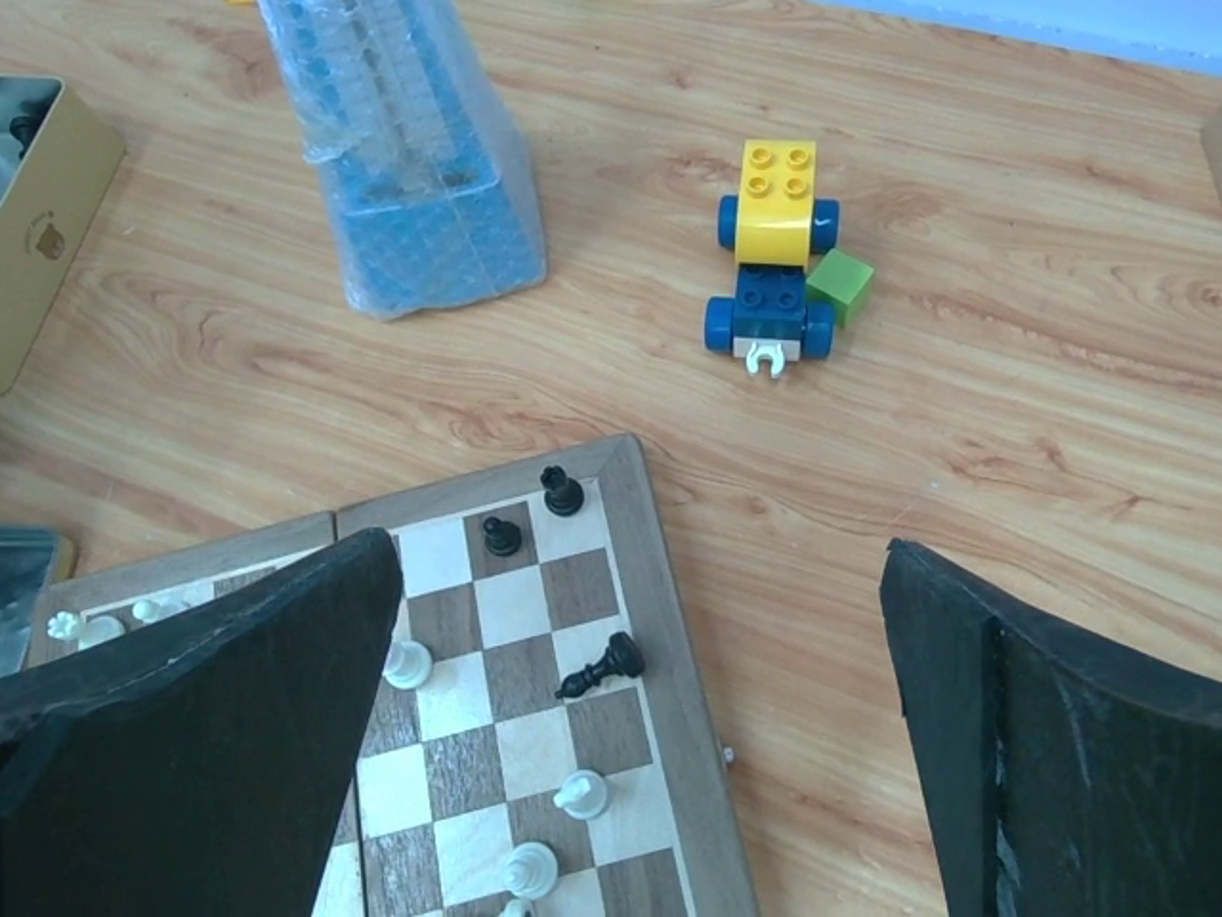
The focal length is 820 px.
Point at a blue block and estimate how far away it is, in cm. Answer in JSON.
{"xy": [770, 287], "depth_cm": 37.7}
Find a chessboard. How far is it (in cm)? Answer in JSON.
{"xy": [472, 749], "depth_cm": 32.8}
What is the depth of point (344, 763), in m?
0.118
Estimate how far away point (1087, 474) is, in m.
0.377
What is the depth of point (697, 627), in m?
0.365
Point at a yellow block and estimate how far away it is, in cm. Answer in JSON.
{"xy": [776, 167], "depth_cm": 35.7}
